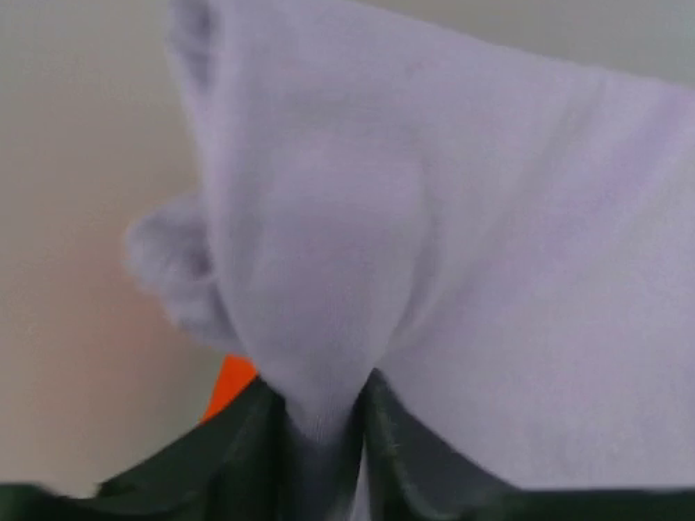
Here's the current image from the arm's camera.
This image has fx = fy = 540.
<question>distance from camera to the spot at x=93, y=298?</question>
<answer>Its depth is about 0.292 m.</answer>
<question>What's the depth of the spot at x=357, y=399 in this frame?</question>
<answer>Looks like 0.157 m.</answer>
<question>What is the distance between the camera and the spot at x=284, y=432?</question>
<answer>0.129 m, roughly.</answer>
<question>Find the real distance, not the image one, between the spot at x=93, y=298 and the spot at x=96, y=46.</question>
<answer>~0.130 m</answer>
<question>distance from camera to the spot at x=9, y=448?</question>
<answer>About 0.273 m.</answer>
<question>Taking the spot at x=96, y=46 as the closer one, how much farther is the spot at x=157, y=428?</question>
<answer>The spot at x=157, y=428 is farther by 0.054 m.</answer>
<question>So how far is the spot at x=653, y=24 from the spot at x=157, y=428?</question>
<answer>That's roughly 0.351 m.</answer>
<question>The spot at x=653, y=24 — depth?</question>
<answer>The depth is 0.260 m.</answer>
